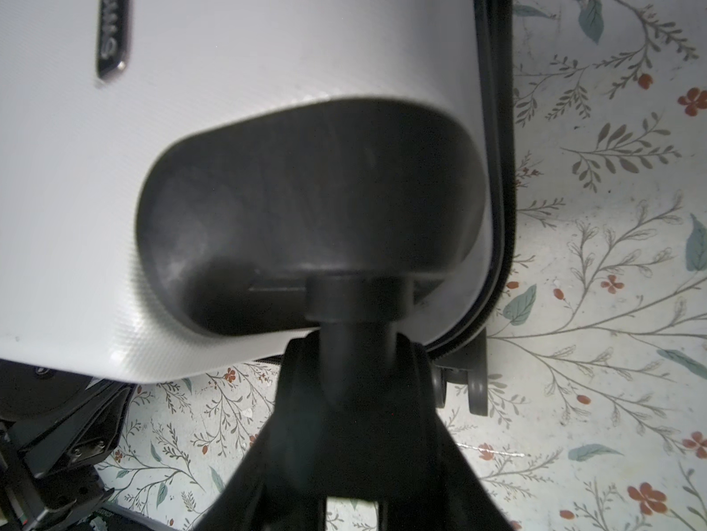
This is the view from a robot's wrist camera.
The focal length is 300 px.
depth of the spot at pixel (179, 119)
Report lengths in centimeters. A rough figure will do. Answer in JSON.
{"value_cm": 6}
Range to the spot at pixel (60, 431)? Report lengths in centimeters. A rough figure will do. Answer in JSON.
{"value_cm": 23}
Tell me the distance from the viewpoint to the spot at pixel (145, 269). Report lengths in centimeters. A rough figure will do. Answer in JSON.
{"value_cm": 7}
